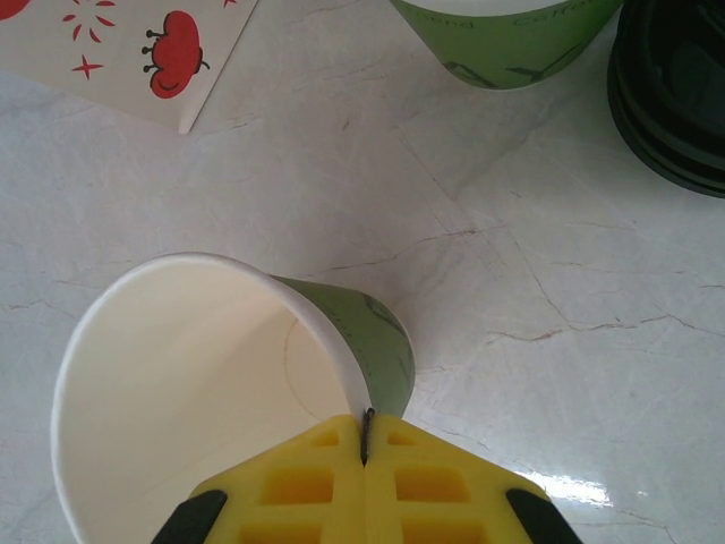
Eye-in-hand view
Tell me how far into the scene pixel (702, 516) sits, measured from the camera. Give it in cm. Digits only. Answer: 17.4
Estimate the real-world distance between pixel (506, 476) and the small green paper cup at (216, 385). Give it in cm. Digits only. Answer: 11.8
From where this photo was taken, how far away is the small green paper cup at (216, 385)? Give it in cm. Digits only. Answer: 15.9
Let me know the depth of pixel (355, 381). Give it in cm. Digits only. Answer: 9.3
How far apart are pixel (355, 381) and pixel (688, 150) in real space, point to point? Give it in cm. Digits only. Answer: 12.7
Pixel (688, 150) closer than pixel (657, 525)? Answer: Yes
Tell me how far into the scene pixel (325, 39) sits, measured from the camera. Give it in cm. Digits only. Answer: 20.7
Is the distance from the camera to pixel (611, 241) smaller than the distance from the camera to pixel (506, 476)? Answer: No
